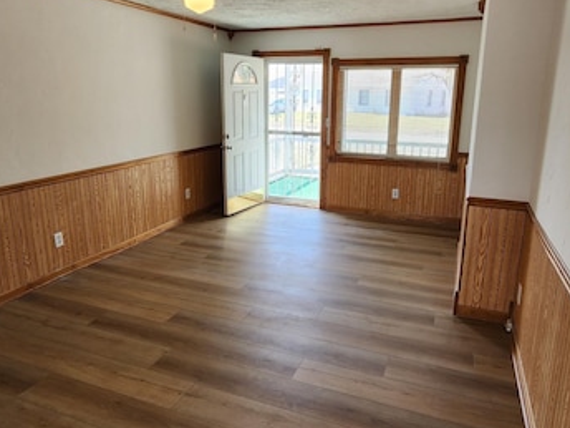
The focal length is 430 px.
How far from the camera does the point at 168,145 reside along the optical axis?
465 cm

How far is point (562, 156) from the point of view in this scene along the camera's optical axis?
73.1 inches

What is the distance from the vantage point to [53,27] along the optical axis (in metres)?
3.20

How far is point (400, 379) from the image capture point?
2.27 meters

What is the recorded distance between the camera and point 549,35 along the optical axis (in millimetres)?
2295

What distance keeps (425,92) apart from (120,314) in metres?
3.83

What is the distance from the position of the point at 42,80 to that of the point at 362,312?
2842 mm

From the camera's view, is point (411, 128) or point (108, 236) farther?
point (411, 128)

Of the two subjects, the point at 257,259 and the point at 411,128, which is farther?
the point at 411,128

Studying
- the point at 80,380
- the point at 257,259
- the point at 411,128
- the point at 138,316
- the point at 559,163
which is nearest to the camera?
the point at 559,163

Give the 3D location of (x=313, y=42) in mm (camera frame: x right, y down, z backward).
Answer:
(341, -2024, -5042)

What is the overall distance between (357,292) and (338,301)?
198 mm

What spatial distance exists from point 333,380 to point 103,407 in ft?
3.68

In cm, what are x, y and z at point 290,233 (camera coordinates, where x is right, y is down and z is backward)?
(6, 19, -454)

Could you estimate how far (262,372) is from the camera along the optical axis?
2320mm

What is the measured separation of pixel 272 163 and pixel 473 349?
497 centimetres

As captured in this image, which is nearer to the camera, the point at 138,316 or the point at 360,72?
the point at 138,316

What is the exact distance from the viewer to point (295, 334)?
2.67 meters

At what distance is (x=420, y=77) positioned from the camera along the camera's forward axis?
15.6 ft

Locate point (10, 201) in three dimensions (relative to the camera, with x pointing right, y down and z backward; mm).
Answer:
(-1932, -91, -3057)

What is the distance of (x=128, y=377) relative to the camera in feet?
7.47

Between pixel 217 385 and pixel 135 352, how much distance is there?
0.58 metres

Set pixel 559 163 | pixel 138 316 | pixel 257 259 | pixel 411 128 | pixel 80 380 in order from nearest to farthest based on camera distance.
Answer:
pixel 559 163
pixel 80 380
pixel 138 316
pixel 257 259
pixel 411 128
